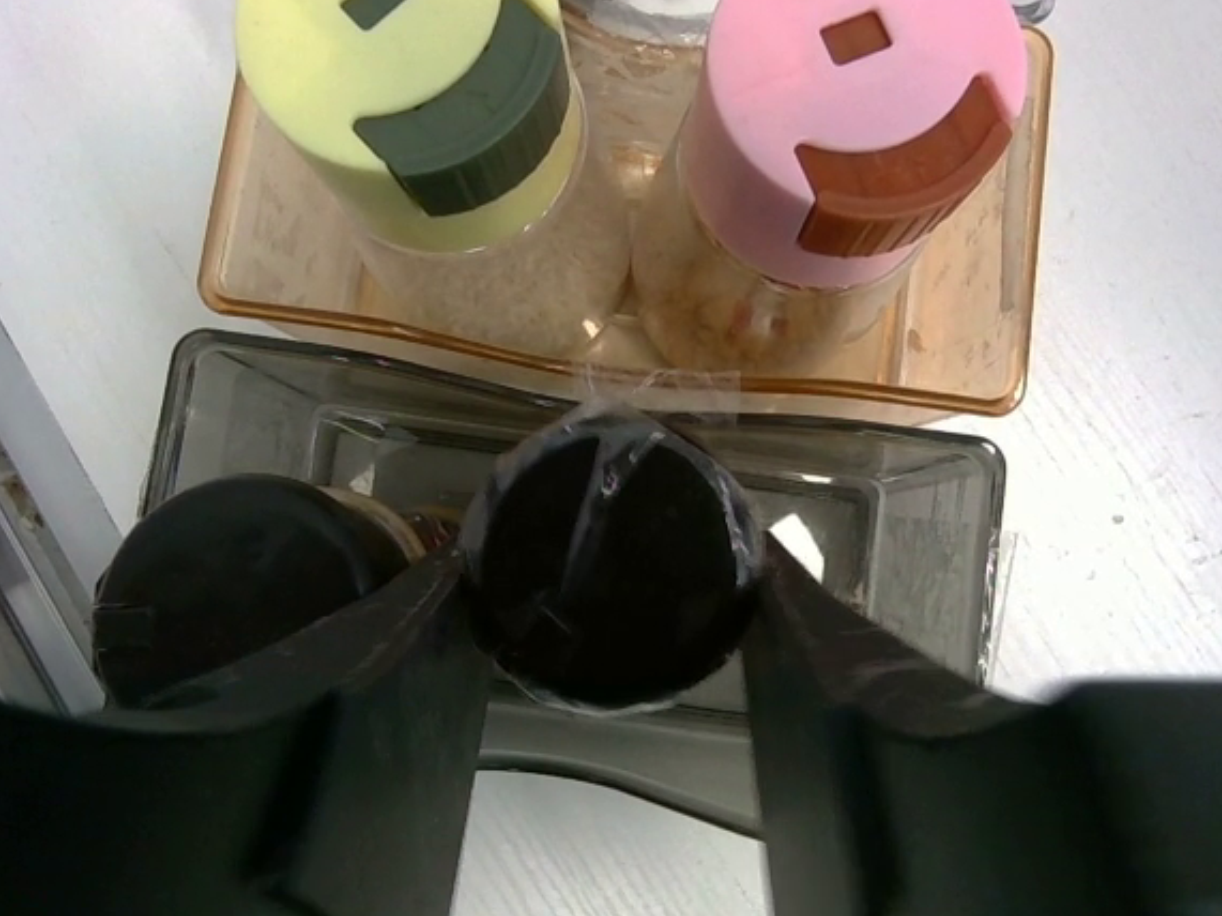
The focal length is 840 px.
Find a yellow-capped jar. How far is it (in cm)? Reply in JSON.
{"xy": [403, 60], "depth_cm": 11.7}
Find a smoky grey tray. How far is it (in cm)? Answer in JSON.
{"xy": [932, 499], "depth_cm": 18.5}
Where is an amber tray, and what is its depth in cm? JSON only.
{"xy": [985, 349], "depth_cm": 16.2}
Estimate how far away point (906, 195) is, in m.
0.117
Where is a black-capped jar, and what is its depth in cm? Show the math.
Pixel: (611, 553)
Edges: (611, 411), (611, 709)
Apparent size = 709 - 411 = 298 px
Real size ≈ 4.1 cm
Depth = focal length · real size / apparent size = 840 · 4.1 / 298 = 11.6 cm
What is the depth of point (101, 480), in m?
0.219
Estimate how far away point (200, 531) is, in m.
0.114
